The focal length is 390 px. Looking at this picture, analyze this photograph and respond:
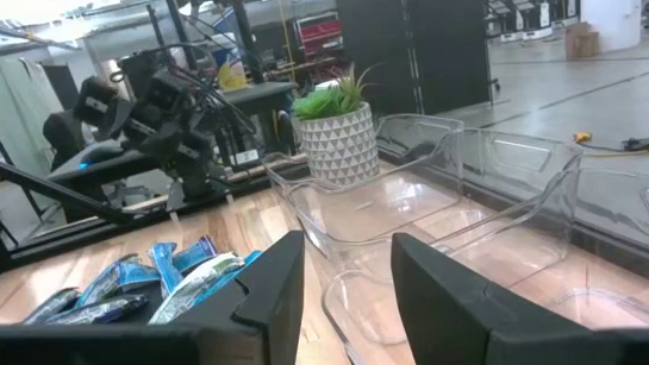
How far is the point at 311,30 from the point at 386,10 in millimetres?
799

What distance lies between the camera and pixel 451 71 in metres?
4.041

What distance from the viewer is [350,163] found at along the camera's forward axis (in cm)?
68.3

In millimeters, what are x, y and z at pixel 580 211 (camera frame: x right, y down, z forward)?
(282, 31, 435)

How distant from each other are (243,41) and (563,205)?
145.6 cm

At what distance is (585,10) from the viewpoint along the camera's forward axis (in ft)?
14.372

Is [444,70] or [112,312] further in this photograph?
[444,70]

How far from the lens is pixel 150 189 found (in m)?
0.888

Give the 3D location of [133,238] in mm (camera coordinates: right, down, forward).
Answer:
(-338, 99, 676)

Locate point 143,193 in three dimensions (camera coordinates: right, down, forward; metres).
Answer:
(-0.405, 0.024, 0.851)

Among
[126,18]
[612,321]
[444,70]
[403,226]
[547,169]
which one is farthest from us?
[444,70]

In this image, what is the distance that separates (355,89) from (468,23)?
3.749 metres

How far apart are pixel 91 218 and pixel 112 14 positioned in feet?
12.151

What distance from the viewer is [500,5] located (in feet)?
15.098

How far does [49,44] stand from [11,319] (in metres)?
4.280

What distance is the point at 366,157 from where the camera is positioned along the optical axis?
697mm

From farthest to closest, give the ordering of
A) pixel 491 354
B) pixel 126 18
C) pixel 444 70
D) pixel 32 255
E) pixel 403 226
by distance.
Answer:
pixel 444 70 > pixel 126 18 > pixel 32 255 > pixel 403 226 > pixel 491 354

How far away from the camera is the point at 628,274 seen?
350 mm

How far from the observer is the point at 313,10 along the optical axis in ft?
13.298

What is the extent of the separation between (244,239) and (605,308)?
1.422 feet

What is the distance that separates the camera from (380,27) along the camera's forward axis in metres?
4.028

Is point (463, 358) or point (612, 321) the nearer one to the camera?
point (463, 358)
